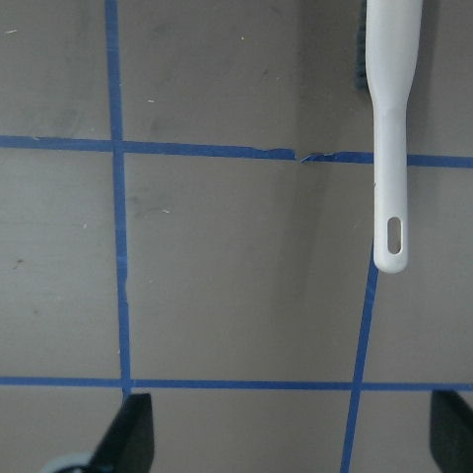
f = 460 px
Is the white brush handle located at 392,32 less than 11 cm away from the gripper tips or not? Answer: nope
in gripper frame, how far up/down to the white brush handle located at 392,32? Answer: 18.5 cm up
